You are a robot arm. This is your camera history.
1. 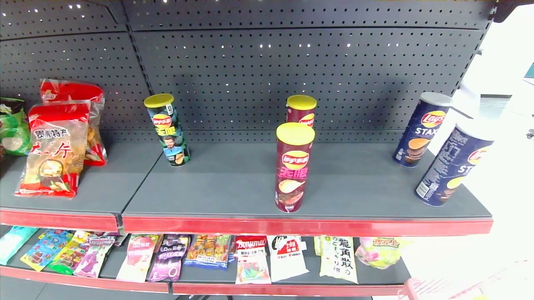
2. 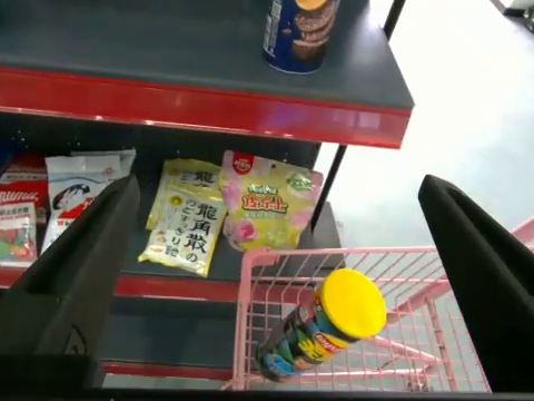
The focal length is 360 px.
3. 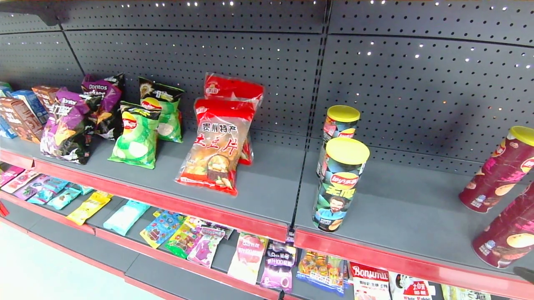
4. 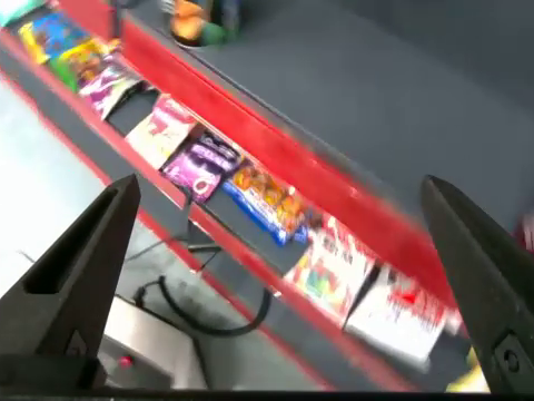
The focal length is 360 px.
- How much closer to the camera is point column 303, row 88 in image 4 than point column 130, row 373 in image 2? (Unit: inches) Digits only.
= 26.2
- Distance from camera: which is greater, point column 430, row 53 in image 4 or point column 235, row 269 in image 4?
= point column 235, row 269 in image 4
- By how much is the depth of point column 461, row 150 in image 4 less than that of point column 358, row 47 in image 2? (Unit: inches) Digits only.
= 6.8
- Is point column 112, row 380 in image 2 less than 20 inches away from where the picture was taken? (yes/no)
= No
